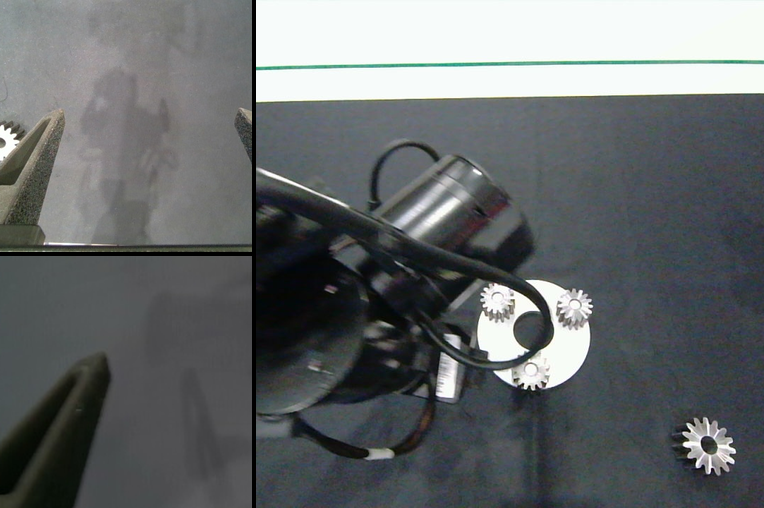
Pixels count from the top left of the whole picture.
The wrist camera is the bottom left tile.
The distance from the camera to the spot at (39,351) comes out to 24.0 cm.
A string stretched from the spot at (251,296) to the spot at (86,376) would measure 10.9 cm.
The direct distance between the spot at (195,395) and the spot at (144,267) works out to 6.9 cm.
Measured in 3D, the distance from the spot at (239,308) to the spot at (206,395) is 5.0 cm.
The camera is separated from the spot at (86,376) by 11.5 cm.
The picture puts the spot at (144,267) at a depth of 20.2 cm.
